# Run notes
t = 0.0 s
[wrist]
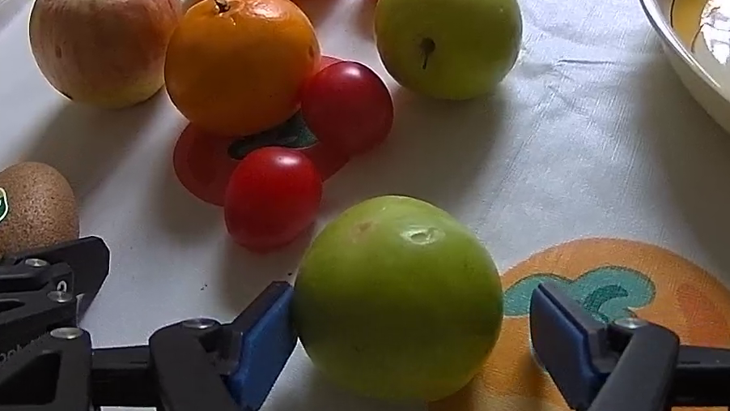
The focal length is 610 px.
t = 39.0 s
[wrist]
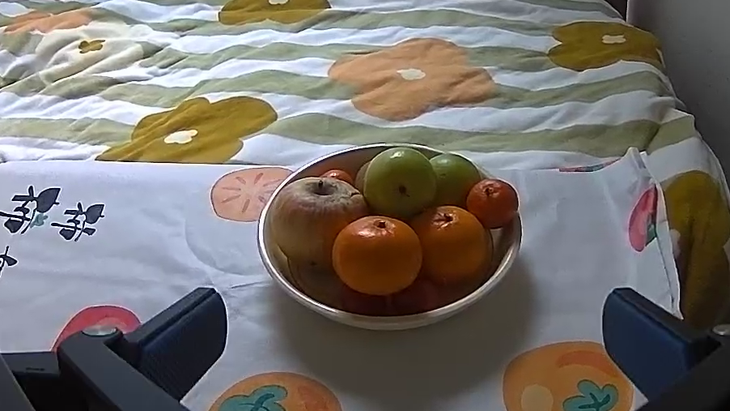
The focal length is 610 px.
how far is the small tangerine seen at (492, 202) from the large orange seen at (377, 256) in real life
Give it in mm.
108 mm.
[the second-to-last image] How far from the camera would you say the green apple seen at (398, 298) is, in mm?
118 mm.
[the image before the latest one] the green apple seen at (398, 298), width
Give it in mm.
45 mm.
